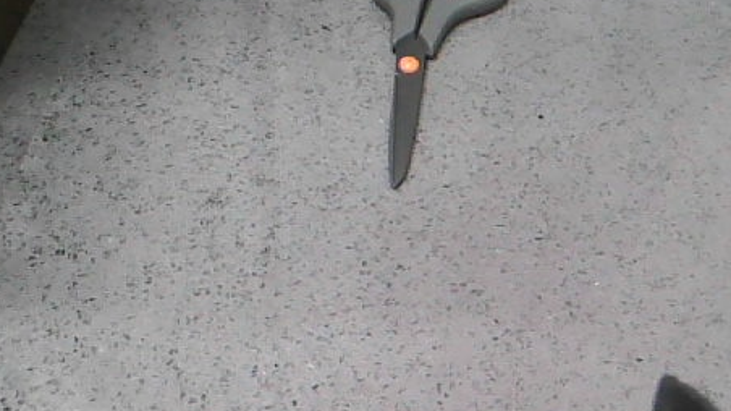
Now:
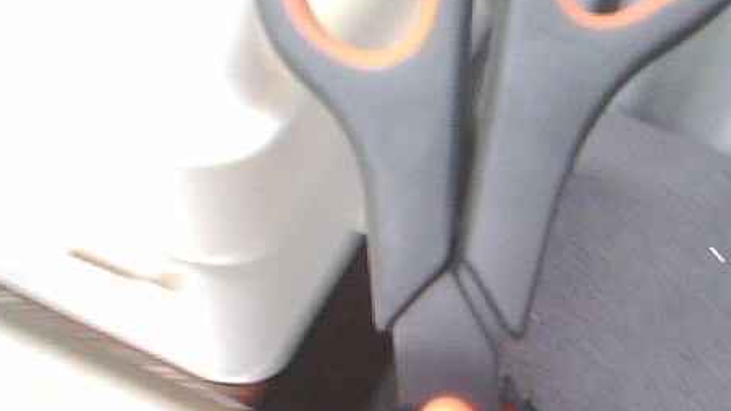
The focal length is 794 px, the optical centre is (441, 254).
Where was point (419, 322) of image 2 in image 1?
moved
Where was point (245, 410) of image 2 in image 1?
out of view
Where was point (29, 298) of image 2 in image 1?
out of view
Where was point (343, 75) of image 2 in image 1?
moved
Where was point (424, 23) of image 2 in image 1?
moved
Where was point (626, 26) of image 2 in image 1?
moved
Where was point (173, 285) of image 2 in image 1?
out of view
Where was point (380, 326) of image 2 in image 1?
moved
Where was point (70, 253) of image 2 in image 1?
out of view
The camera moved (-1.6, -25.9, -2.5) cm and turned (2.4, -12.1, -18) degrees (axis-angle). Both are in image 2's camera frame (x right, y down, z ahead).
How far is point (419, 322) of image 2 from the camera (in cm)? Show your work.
Match in image 1: it moved, so can't triangulate
Depth by eye ≈ 10.0 cm
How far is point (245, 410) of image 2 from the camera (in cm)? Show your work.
Match in image 1: out of view, so can't triangulate
Depth by eye ≈ 25.4 cm
